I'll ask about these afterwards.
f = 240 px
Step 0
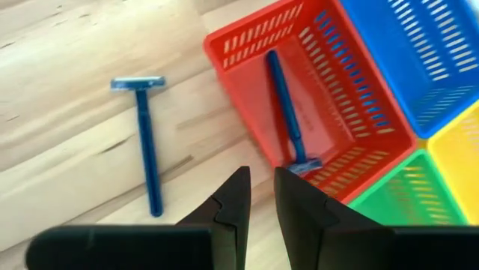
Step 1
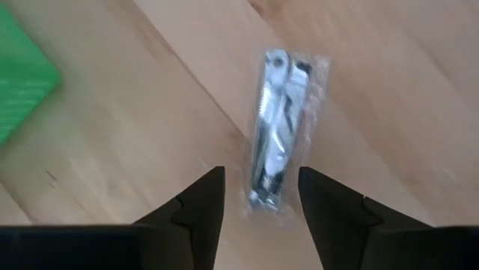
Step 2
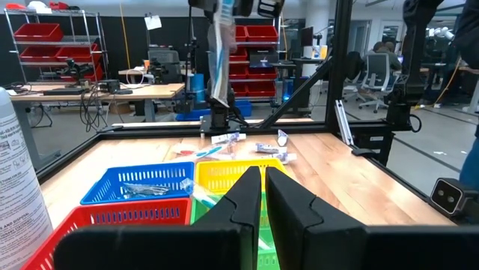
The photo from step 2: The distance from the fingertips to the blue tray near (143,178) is 37 cm.
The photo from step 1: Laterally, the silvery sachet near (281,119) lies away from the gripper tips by 1 cm to the right.
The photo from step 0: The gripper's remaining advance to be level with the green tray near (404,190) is 10 cm.
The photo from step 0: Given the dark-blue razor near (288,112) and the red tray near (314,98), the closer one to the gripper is the dark-blue razor.
